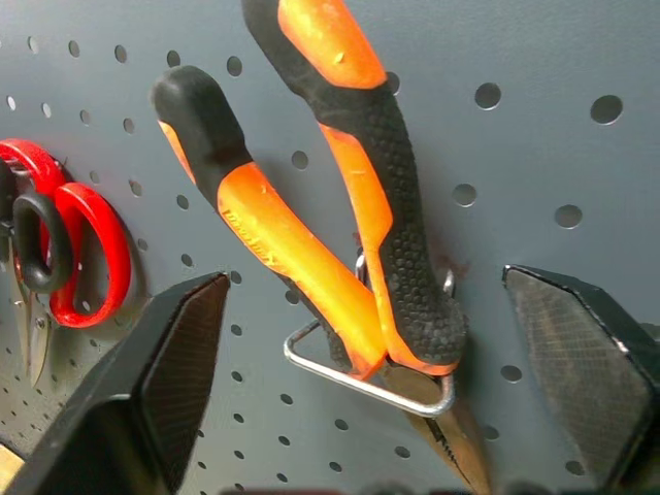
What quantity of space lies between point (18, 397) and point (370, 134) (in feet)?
1.123

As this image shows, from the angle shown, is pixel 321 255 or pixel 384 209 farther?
pixel 321 255

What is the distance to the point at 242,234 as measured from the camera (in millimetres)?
105

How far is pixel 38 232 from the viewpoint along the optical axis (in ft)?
0.541

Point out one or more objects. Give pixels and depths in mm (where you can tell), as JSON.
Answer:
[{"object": "metal hook", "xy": [371, 383]}, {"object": "pliers", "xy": [322, 270], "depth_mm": 102}]

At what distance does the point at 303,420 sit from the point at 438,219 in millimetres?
103

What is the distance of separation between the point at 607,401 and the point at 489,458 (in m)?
0.078

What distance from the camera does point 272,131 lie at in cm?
12.3

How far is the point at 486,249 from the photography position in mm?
109

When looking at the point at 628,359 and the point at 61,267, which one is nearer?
the point at 628,359

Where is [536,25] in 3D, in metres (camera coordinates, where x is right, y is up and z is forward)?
(0.046, 0.049, 0.088)

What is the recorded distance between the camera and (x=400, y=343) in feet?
0.311

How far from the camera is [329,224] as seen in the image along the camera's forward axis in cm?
12.6

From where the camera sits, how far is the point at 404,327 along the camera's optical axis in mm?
93

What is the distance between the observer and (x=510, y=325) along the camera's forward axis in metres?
0.113

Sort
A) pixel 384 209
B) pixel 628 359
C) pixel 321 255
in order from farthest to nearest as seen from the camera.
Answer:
pixel 321 255 > pixel 384 209 > pixel 628 359

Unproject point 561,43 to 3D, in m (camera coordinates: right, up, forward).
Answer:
(0.051, 0.045, 0.087)

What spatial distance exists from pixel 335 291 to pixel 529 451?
84 mm
